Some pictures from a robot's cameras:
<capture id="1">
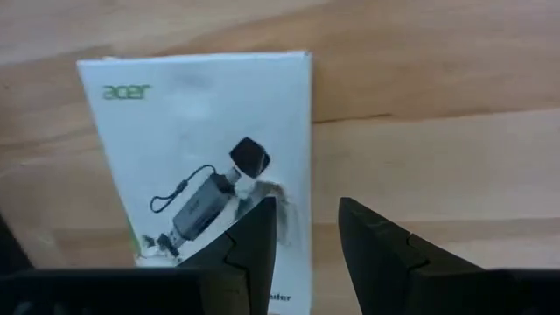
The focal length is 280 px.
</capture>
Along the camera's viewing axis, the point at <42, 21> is 14 centimeters out.
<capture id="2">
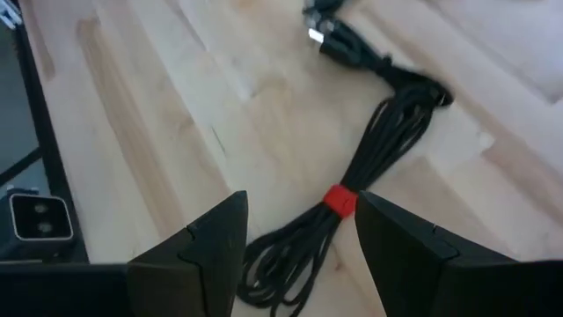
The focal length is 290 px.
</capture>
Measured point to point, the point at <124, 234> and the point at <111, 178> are 6 centimeters apart.
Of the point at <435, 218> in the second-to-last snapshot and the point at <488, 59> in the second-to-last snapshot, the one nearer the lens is the point at <488, 59> in the second-to-last snapshot.
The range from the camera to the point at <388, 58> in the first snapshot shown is 13 centimeters.
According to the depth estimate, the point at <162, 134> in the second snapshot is 27 centimeters from the camera.
